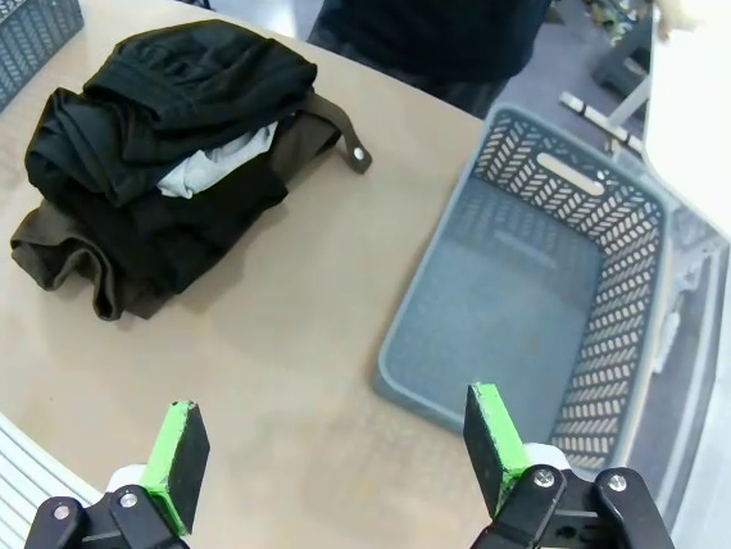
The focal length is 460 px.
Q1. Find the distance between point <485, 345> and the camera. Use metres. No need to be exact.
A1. about 0.47 m

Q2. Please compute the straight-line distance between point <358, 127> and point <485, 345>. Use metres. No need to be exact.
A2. about 0.29 m

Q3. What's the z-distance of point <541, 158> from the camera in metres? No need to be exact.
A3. about 0.49 m

